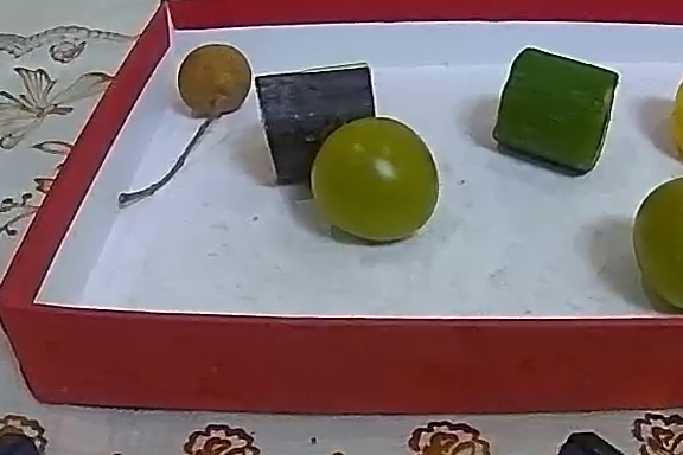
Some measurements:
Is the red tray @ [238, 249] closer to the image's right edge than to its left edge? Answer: no
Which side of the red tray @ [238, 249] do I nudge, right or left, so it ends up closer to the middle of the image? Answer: left
